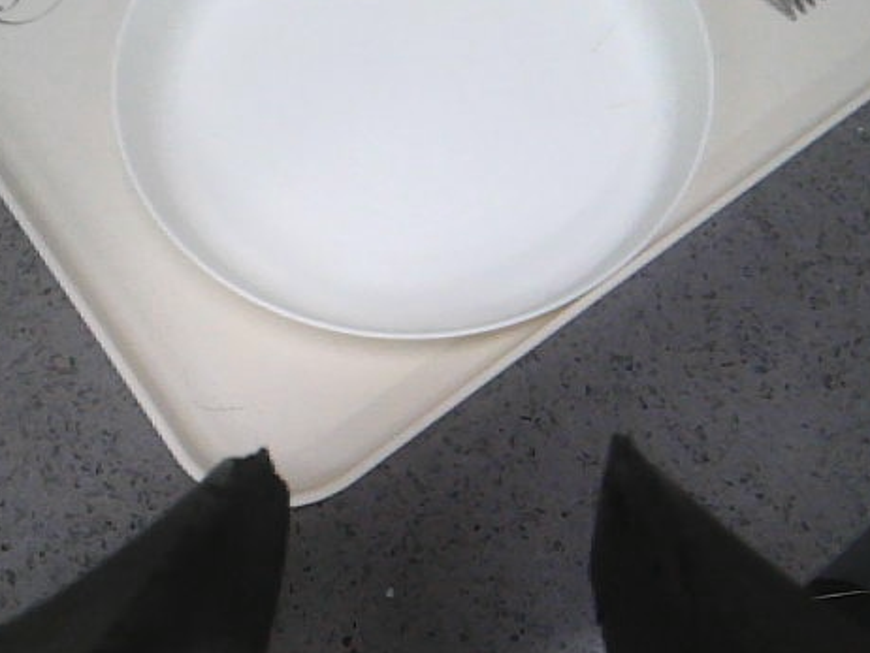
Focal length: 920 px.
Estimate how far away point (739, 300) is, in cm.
28.4
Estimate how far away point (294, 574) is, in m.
0.252
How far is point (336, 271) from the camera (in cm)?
28.4
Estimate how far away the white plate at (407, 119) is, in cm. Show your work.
True span ≈ 18.3 cm
Edge pixels: (117, 120), (707, 120)
Span in the image = 707 − 117 = 590 px
Distance from the camera = focal length × true span ÷ span in the image = 920 × 18.3 ÷ 590 = 28.5 cm
